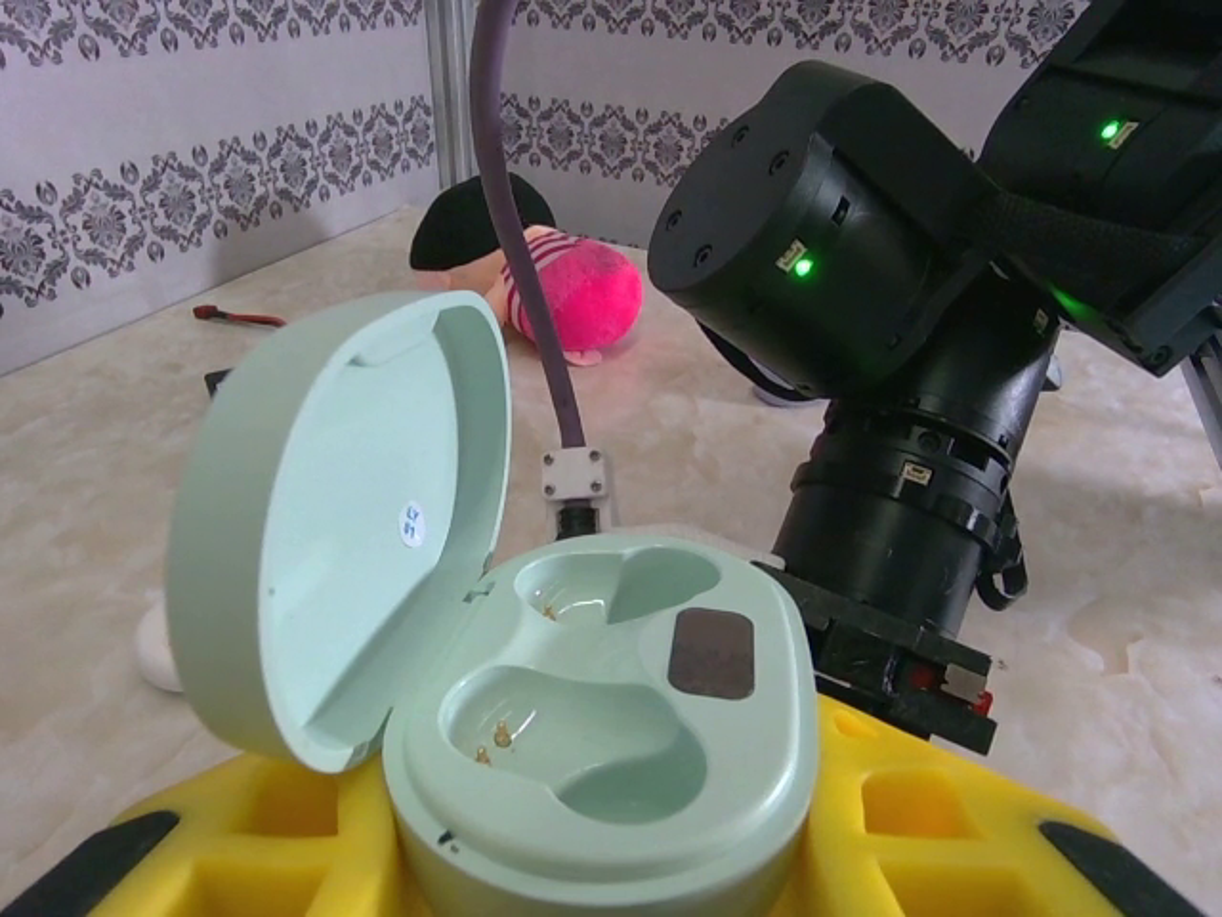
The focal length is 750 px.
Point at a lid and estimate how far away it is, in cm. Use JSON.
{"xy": [337, 511], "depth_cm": 8.4}
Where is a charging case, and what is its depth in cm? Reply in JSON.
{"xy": [587, 711], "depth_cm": 7.6}
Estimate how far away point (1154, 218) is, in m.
0.178
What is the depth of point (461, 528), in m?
0.117
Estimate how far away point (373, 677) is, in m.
0.084
